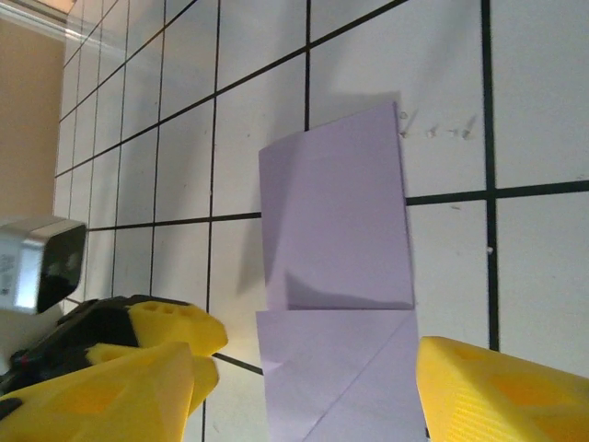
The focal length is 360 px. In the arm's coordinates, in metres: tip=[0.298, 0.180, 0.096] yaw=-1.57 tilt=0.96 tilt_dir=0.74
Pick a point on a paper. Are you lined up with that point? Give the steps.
Paper: pixel (336, 222)
Going straight down, the gripper lands at: (442, 330)
Offset right in the picture ~ -0.052 m
Offset up in the picture ~ 0.054 m
Picture right, in the arm's axes = (cos(yaw), sin(yaw)) = (cos(-1.57), sin(-1.57)) = (0.001, -1.000)
Picture up, in the arm's axes = (-sin(yaw), cos(yaw)) = (1.000, 0.001)
Move = offset right * picture right + offset up * picture up = -0.052 * (0.001, -1.000) + 0.054 * (1.000, 0.001) = (0.054, 0.052) m
New position = tip + move = (0.298, 0.180) + (0.054, 0.052) = (0.352, 0.232) m
Length of the move = sqrt(0.054**2 + 0.052**2) = 0.075 m
Lined up (within 0.02 m)? 0.075 >= 0.02, so no
